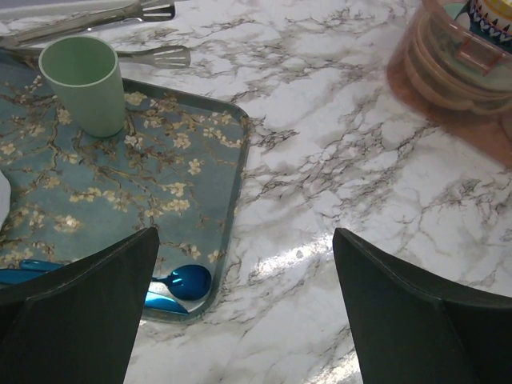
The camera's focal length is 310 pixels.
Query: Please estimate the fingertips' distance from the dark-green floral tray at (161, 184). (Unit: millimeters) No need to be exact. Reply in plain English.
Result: The gap between the jaw tips and the dark-green floral tray at (161, 184) is about 284 mm.
